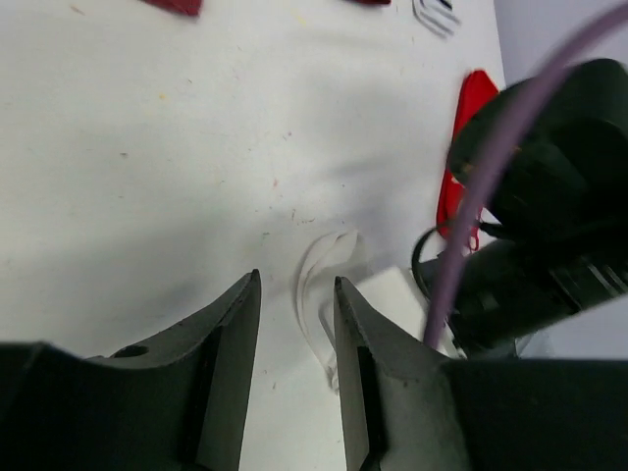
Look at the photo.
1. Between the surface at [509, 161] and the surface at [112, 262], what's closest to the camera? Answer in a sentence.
The closer one is the surface at [509, 161].
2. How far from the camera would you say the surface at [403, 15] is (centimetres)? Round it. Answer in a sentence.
It's 41 centimeters away.
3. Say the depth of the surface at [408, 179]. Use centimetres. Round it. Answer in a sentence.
It's 40 centimeters away.
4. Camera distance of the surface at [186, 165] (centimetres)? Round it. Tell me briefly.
23 centimeters or so.
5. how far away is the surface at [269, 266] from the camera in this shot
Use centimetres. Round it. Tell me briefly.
Roughly 27 centimeters from the viewpoint.
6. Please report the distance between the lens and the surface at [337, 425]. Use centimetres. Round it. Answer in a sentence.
The surface at [337, 425] sits about 31 centimeters away.
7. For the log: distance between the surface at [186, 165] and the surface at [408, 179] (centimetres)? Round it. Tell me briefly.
24 centimeters
